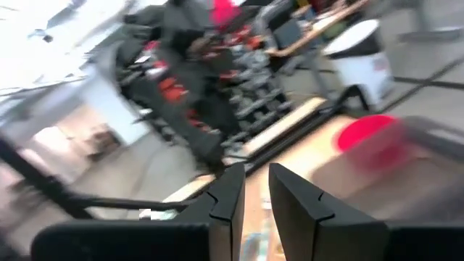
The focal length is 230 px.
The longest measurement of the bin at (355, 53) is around 0.7 m.
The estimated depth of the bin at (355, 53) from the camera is 1.8 m.
